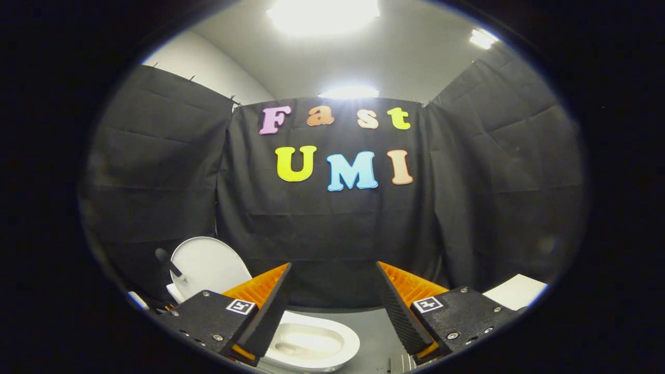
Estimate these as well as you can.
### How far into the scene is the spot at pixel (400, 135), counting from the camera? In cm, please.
Depth: 126.9 cm.

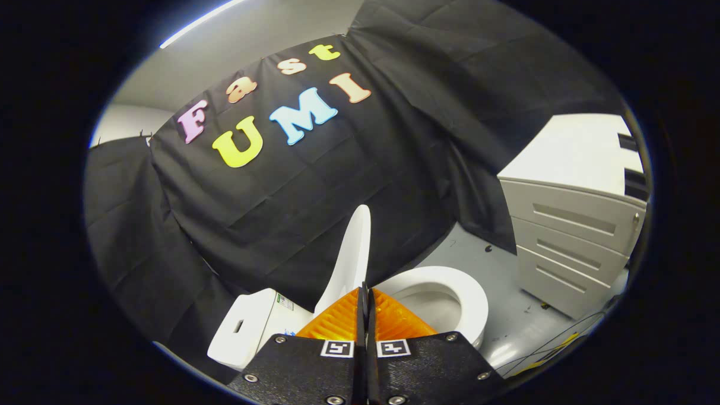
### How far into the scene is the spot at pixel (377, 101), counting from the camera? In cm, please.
Depth: 114.6 cm.

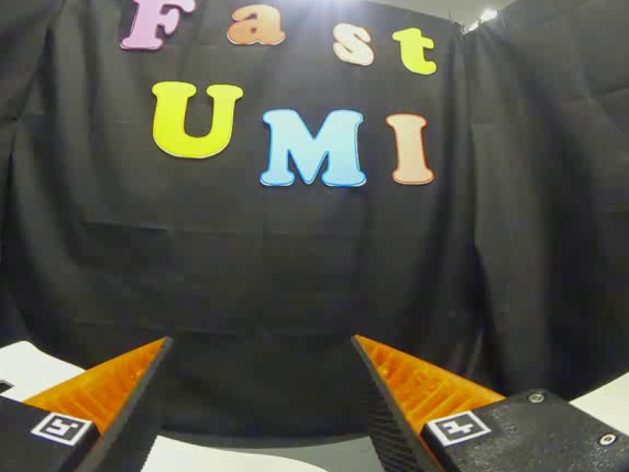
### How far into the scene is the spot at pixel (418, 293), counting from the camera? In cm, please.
Depth: 129.8 cm.

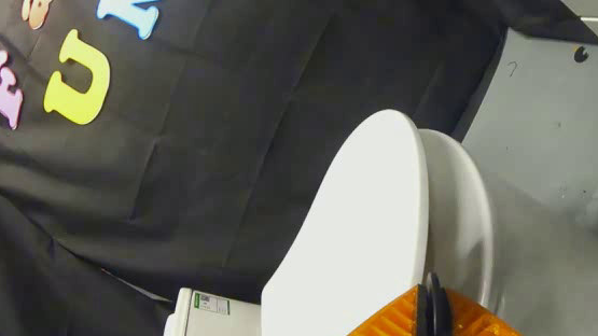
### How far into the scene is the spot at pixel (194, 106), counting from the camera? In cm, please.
Depth: 109.6 cm.

